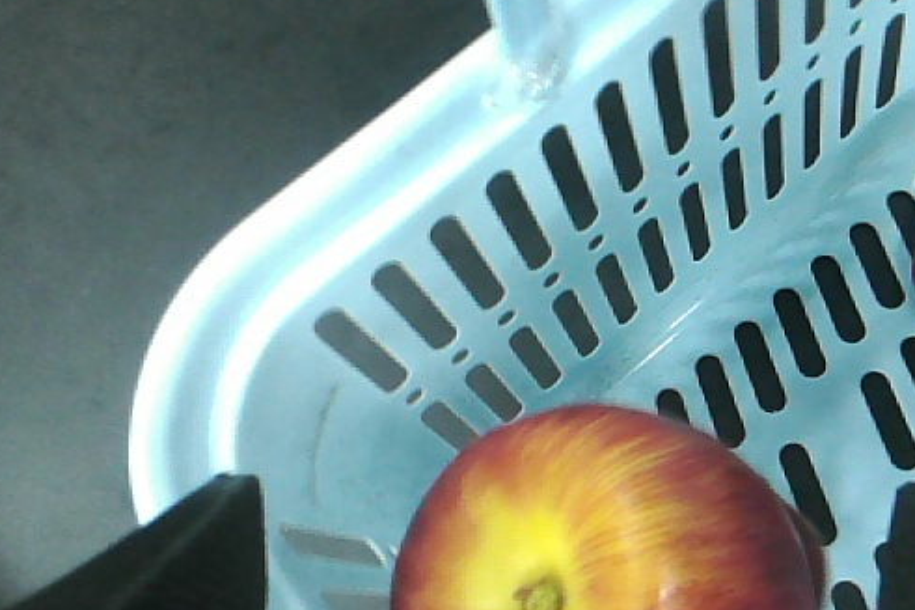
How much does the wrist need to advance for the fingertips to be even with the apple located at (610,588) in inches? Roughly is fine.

1 in.

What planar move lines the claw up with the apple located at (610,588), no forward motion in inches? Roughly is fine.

Right 0 in and down 1 in.

